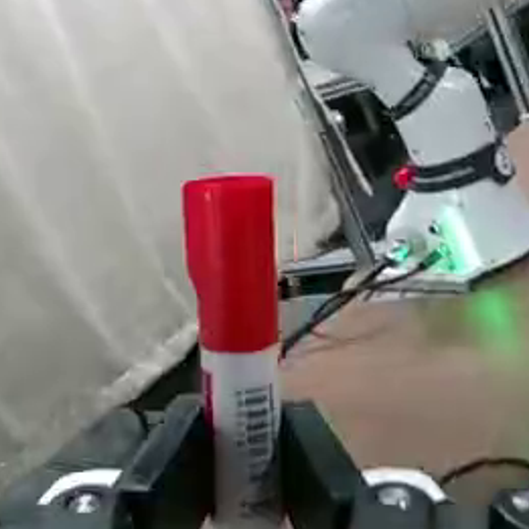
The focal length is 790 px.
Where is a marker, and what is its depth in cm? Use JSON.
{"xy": [228, 209], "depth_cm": 13.5}
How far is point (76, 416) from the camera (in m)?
1.417
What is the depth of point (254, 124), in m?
1.875
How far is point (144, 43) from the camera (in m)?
1.698
